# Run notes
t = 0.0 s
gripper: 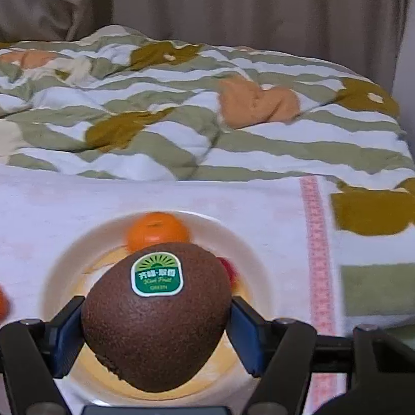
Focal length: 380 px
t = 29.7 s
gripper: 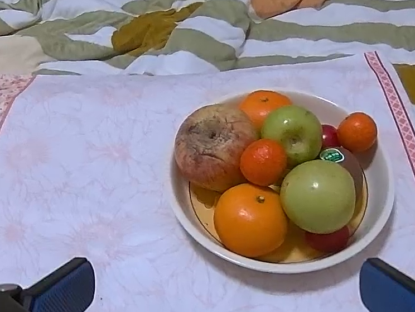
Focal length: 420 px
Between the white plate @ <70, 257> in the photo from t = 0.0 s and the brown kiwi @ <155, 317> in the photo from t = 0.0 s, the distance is 24 centimetres.
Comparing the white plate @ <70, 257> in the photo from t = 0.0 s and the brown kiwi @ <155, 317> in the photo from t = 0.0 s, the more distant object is the white plate.
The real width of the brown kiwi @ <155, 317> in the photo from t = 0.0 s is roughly 5 centimetres.
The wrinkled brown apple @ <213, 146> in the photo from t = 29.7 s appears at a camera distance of 33 centimetres.
